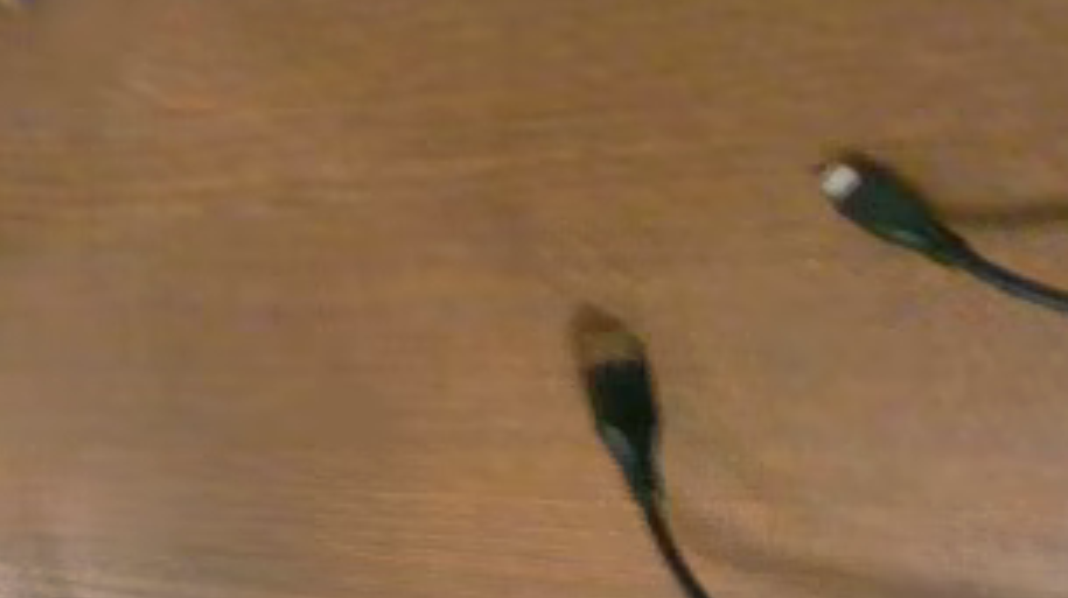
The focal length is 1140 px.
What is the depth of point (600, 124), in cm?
36.4
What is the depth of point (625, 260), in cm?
36.2
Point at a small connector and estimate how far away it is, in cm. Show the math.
Position in the image: (859, 183)
Endpoints: (824, 165), (958, 254)
Span in pixels = sqrt((958 - 824)^2 + (254 - 165)^2) = 161 px
Actual span: about 4.6 cm
Distance = focal length * actual span / span in pixels = 1140 * 4.6 / 161 = 32.6 cm
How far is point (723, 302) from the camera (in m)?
0.352
